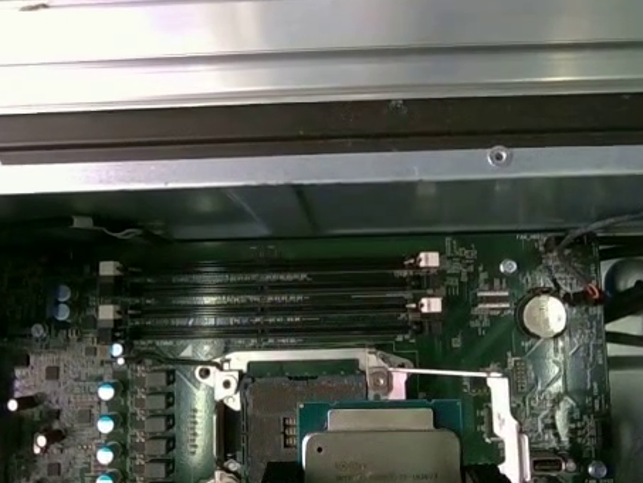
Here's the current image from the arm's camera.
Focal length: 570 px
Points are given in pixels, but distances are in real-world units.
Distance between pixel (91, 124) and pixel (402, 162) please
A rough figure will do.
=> 7 cm.
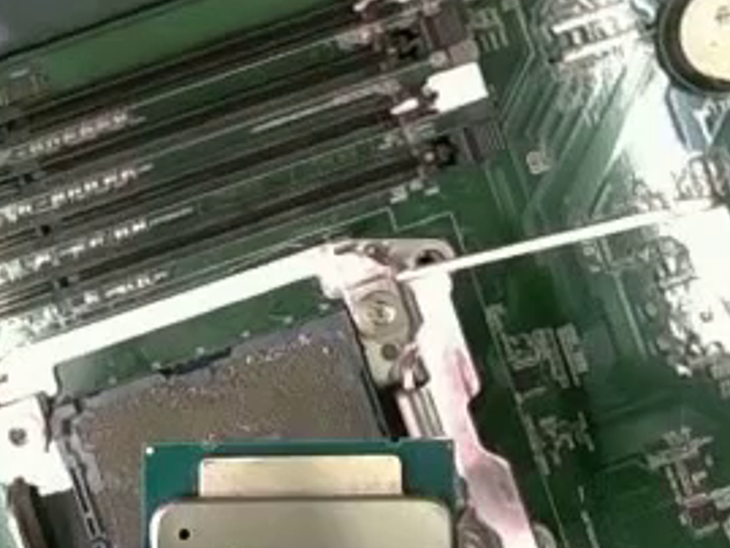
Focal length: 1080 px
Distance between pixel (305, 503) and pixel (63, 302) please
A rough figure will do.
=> 7 cm.
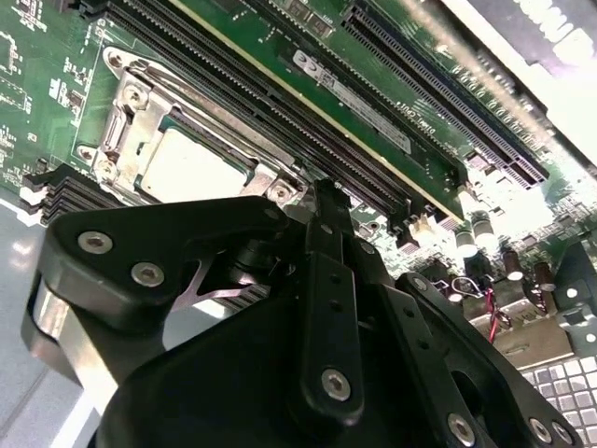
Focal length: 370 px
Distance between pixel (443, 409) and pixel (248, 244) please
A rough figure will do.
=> 6 cm.
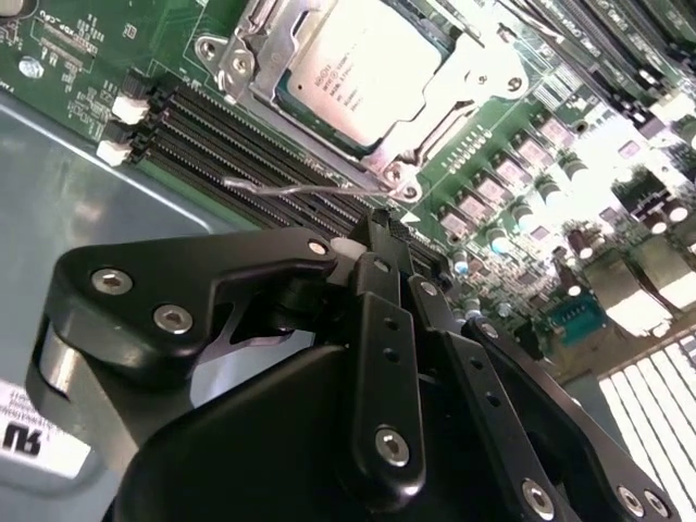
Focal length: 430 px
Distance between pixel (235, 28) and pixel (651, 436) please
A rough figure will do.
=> 21 cm.
